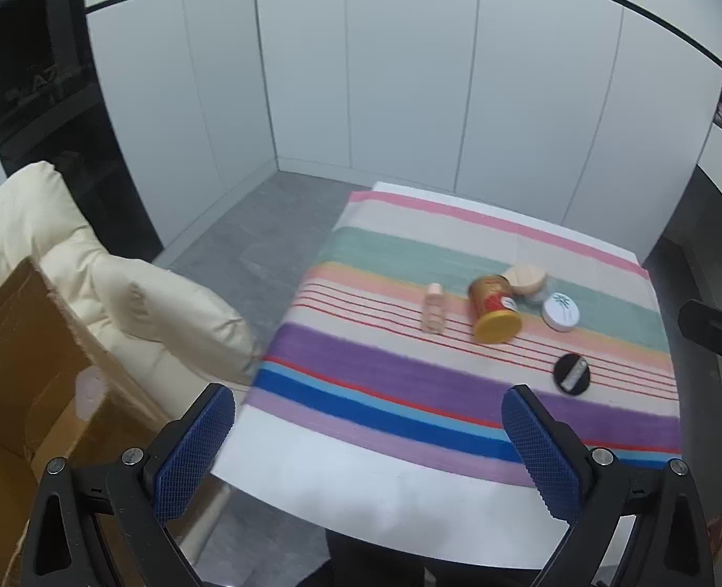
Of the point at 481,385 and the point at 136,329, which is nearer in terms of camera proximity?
the point at 481,385

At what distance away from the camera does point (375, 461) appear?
0.901 ft

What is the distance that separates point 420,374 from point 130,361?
417mm

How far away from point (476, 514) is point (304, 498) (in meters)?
0.162

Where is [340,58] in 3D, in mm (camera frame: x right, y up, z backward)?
(-83, 904, -995)

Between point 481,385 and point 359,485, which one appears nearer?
point 359,485

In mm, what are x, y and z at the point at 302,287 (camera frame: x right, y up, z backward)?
(-77, 8, -424)

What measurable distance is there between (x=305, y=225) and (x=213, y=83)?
0.705 metres

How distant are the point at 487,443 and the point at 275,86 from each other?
1501 mm

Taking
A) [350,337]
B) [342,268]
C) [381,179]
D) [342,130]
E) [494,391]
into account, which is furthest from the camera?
[381,179]

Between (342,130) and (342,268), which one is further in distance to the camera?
(342,130)

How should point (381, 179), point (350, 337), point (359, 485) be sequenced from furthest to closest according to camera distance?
1. point (381, 179)
2. point (350, 337)
3. point (359, 485)

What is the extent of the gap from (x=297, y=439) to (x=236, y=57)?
4.511ft

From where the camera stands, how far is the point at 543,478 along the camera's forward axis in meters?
0.068

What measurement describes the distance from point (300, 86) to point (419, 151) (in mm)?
588

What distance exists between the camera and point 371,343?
0.360 metres

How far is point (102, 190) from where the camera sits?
2.394 ft

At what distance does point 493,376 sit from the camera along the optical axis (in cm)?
32.7

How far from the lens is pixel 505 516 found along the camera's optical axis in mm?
227

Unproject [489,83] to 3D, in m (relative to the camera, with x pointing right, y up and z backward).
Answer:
(0.429, 0.708, -0.849)

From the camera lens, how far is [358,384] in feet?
1.075

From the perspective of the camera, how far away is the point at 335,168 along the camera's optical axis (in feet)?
4.621

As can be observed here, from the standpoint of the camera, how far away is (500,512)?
0.757 ft
